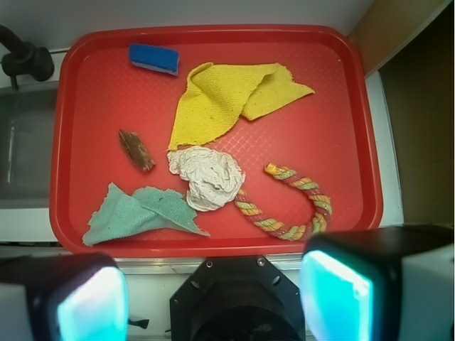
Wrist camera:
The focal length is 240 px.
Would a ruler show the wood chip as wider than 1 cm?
Yes
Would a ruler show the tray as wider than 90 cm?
No
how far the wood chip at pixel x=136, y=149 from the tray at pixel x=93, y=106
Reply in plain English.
approx 9.0 cm
